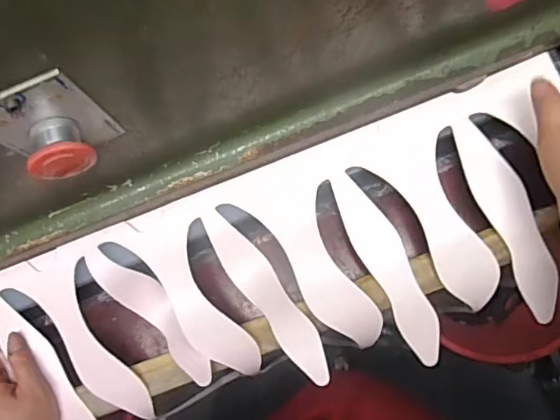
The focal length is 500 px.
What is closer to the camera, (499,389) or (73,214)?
(73,214)

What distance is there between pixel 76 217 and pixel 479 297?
351 millimetres

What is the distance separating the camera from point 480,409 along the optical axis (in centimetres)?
121.2

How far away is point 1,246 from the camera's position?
412 mm

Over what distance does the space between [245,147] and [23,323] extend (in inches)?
10.32

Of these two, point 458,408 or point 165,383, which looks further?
point 458,408

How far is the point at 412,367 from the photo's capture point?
1193mm

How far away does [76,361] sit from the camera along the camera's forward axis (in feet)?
1.41

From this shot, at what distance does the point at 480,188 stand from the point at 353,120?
12.3 centimetres

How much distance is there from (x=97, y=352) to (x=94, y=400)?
0.05 metres

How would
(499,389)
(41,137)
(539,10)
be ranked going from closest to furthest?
(41,137)
(539,10)
(499,389)

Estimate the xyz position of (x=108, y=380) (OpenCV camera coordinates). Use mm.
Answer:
(-154, 153, 430)

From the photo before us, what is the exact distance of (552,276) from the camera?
43.4cm

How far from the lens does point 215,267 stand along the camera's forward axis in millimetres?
472

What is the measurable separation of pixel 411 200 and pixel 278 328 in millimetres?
158

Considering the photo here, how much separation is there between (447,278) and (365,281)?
0.230ft

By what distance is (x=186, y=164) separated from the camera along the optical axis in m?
0.41

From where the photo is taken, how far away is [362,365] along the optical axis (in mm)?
1206

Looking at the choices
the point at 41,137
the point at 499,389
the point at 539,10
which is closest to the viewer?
the point at 41,137

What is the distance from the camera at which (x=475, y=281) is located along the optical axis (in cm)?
43.9

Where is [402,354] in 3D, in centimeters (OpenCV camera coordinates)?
(28.2, 34.0, 119.5)

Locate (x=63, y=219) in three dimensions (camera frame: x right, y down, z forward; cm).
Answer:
(-18.6, 0.8, 41.2)

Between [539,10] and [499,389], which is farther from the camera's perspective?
[499,389]
